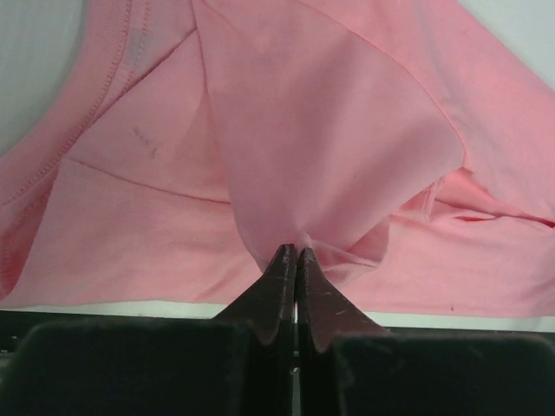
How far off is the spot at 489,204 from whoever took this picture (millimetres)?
312 mm or so.
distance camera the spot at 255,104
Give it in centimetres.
19.0 cm or so.
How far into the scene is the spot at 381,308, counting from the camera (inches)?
About 12.0 in.
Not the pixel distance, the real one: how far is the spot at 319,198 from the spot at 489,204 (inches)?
approx 7.8 in
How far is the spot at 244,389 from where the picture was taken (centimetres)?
Close to 3.4 cm.
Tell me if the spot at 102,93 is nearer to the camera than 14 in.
yep
